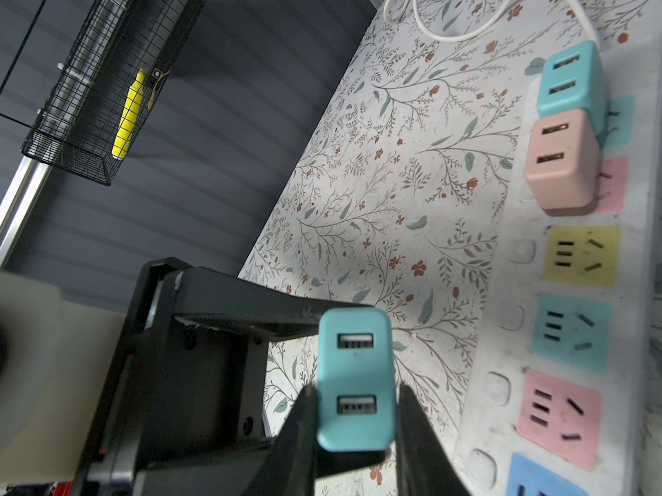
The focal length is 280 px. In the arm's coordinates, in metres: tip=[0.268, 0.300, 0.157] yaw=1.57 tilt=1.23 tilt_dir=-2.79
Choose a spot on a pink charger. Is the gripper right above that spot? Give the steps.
Pink charger: pixel (562, 158)
Going straight down, the gripper lands at: (354, 400)
Offset right in the image ≈ 0.087 m
Offset up in the image ≈ 0.105 m
Image right, in the arm's axes = (cos(yaw), sin(yaw)) = (cos(1.57), sin(1.57)) = (0.001, 1.000)
Image up, in the arm's axes = (-sin(yaw), cos(yaw)) = (-1.000, 0.001)
Move = offset right * image right + offset up * image up = 0.087 * (0.001, 1.000) + 0.105 * (-1.000, 0.001) = (-0.105, 0.087) m
Goal = tip + move = (0.268, 0.300) + (-0.105, 0.087) = (0.163, 0.387) m
Distance to move = sqrt((-0.105)^2 + 0.087^2) = 0.136 m
Lined up (within 0.02 m)? 0.136 >= 0.02, so no
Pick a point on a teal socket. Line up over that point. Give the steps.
Teal socket: pixel (570, 333)
Going straight down, the gripper lands at: (354, 400)
Offset right in the image ≈ 0.053 m
Offset up in the image ≈ 0.036 m
Image right, in the arm's axes = (cos(yaw), sin(yaw)) = (cos(1.57), sin(1.57)) = (0.001, 1.000)
Image up, in the arm's axes = (-sin(yaw), cos(yaw)) = (-1.000, 0.001)
Move = offset right * image right + offset up * image up = 0.053 * (0.001, 1.000) + 0.036 * (-1.000, 0.001) = (-0.036, 0.053) m
Goal = tip + move = (0.268, 0.300) + (-0.036, 0.053) = (0.232, 0.353) m
Distance to move = sqrt((-0.036)^2 + 0.053^2) = 0.064 m
Lined up before the move (within 0.02 m)? 0.064 >= 0.02, so no
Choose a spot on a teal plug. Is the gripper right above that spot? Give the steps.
Teal plug: pixel (356, 369)
Going straight down, the gripper lands at: (354, 400)
Offset right in the image ≈ 0.008 m
Offset up in the image ≈ 0.007 m
Image right, in the arm's axes = (cos(yaw), sin(yaw)) = (cos(1.57), sin(1.57)) = (0.001, 1.000)
Image up, in the arm's axes = (-sin(yaw), cos(yaw)) = (-1.000, 0.001)
Move = offset right * image right + offset up * image up = 0.008 * (0.001, 1.000) + 0.007 * (-1.000, 0.001) = (-0.007, 0.008) m
Goal = tip + move = (0.268, 0.300) + (-0.007, 0.008) = (0.261, 0.308) m
Distance to move = sqrt((-0.007)^2 + 0.008^2) = 0.011 m
Lined up (within 0.02 m)? 0.011 < 0.02, so yes
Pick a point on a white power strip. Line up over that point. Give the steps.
White power strip: pixel (646, 215)
Going straight down, the gripper lands at: (354, 400)
Offset right in the image ≈ 0.107 m
Offset up in the image ≈ 0.082 m
Image right, in the arm's axes = (cos(yaw), sin(yaw)) = (cos(1.57), sin(1.57)) = (0.001, 1.000)
Image up, in the arm's axes = (-sin(yaw), cos(yaw)) = (-1.000, 0.001)
Move = offset right * image right + offset up * image up = 0.107 * (0.001, 1.000) + 0.082 * (-1.000, 0.001) = (-0.082, 0.107) m
Goal = tip + move = (0.268, 0.300) + (-0.082, 0.107) = (0.186, 0.407) m
Distance to move = sqrt((-0.082)^2 + 0.107^2) = 0.135 m
Lined up before the move (within 0.02 m)? 0.135 >= 0.02, so no
